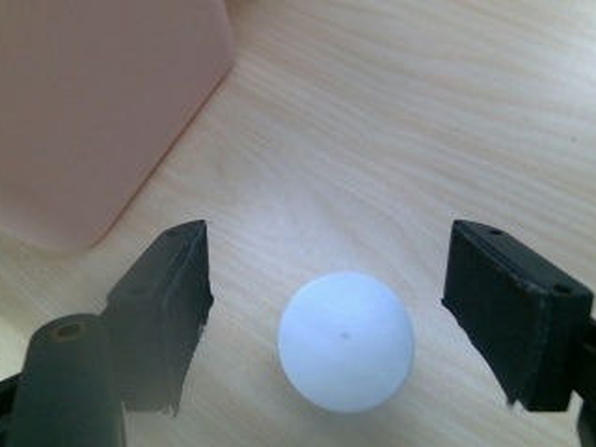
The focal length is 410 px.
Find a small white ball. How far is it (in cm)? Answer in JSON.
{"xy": [347, 341], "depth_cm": 12.1}
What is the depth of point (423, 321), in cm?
17.3
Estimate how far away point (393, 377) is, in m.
0.116
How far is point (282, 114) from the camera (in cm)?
21.6
